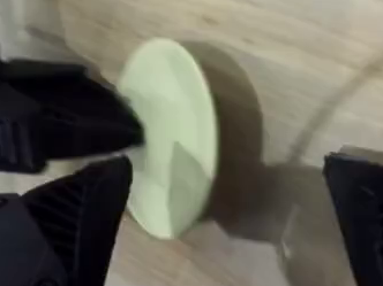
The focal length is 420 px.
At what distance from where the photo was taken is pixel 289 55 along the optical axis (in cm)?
22.5

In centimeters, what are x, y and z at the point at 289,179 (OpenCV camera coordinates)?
(5.5, 2.1, 23.2)

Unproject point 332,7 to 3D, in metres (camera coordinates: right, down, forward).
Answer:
(0.072, -0.070, 0.209)

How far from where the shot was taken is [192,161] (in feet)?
0.763

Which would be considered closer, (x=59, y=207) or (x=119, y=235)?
(x=59, y=207)

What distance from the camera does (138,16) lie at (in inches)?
10.98

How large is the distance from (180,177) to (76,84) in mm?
102

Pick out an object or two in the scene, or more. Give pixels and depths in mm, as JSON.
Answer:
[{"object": "yellow plate", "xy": [174, 154], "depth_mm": 246}]

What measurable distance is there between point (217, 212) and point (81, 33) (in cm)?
16.2

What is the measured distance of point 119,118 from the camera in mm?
263

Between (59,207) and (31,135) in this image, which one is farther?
(31,135)

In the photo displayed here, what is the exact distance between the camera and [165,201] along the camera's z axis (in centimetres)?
25.5

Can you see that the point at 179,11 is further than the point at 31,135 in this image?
Yes

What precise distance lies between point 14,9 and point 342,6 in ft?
0.859

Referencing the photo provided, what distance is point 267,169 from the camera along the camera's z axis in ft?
0.785

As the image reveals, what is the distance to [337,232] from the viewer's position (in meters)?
0.220

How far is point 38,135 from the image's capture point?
9.22 inches

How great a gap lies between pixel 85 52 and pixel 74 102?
0.058 metres
